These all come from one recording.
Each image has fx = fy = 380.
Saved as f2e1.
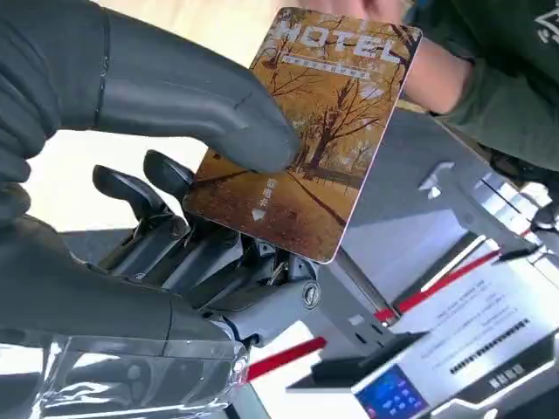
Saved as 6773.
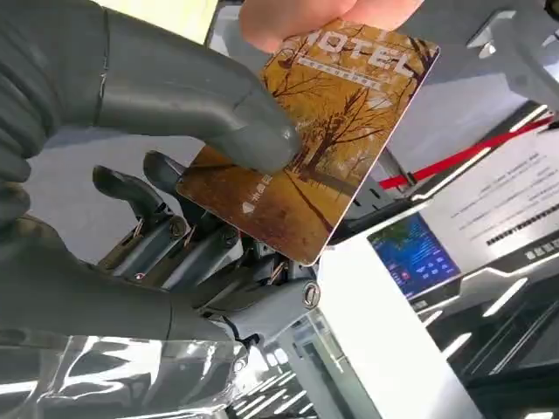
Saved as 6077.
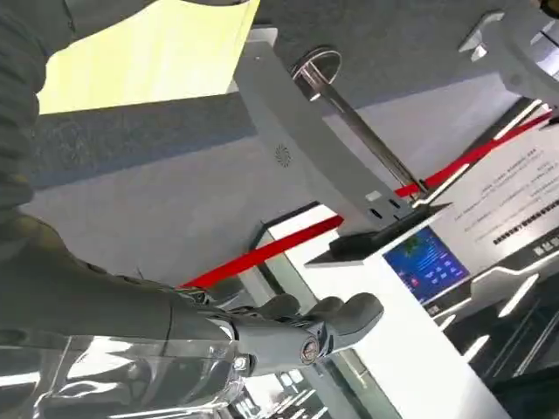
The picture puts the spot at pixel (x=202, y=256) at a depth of 10.3 ft.
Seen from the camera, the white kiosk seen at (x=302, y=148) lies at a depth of 4.5 ft.
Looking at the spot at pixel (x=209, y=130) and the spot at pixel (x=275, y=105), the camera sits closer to the spot at pixel (x=275, y=105).
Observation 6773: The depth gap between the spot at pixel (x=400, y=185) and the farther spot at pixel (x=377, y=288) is 5.6 ft.
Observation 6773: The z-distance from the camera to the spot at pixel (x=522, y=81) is 9.1 ft.
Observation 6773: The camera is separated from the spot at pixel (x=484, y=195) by 20.0 ft.
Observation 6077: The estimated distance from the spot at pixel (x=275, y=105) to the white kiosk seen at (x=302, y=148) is 0.8 ft.
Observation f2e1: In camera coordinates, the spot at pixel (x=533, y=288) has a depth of 19.1 ft.
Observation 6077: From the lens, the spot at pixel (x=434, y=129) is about 14.1 ft away.
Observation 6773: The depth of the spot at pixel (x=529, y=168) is 18.9 ft.
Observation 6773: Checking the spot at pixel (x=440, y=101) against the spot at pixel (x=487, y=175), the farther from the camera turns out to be the spot at pixel (x=487, y=175).
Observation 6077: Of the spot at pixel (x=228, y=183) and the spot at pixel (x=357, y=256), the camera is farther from the spot at pixel (x=228, y=183).
